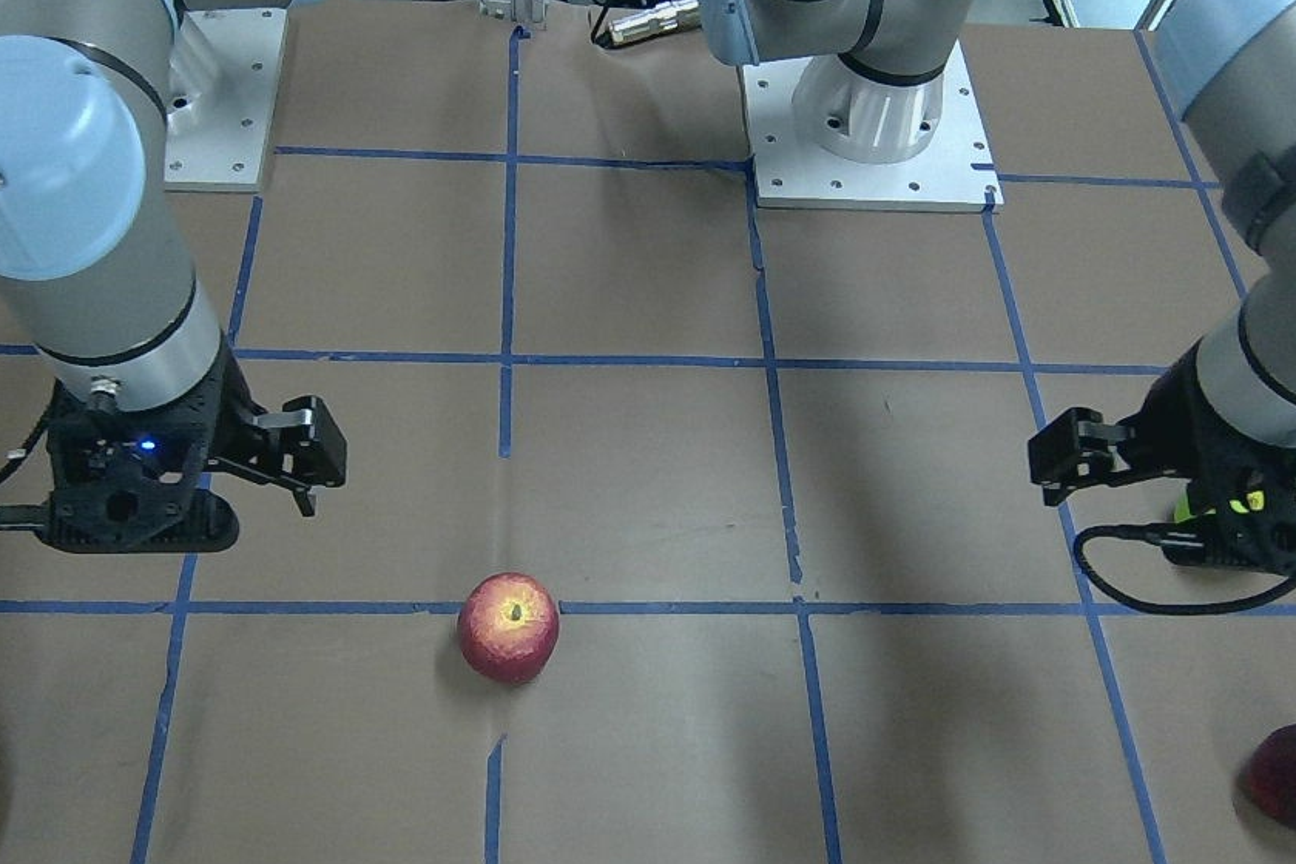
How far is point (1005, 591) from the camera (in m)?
0.876
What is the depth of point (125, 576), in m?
0.850
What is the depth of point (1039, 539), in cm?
90.4
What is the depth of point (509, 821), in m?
0.774
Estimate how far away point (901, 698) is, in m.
0.833
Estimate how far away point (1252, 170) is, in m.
0.458
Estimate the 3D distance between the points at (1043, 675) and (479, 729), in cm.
44.2
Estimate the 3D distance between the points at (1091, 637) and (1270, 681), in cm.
14.4
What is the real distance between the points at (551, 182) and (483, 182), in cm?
6.8
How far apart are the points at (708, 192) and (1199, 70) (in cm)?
63.2
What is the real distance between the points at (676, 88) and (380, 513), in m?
0.572
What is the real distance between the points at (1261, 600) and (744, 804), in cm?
45.6
